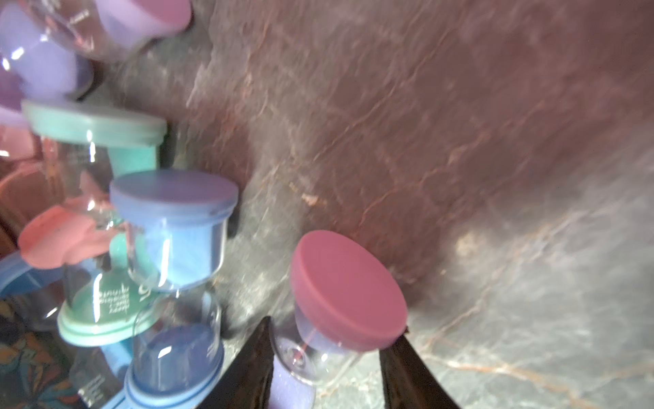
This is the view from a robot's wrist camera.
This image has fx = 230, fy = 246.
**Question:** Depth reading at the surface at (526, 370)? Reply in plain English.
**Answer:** The camera is 0.094 m from the surface at (526, 370).

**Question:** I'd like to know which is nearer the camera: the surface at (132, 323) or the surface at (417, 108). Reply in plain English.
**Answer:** The closer one is the surface at (417, 108).

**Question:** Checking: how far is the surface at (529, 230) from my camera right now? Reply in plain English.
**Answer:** Its depth is about 0.083 m.

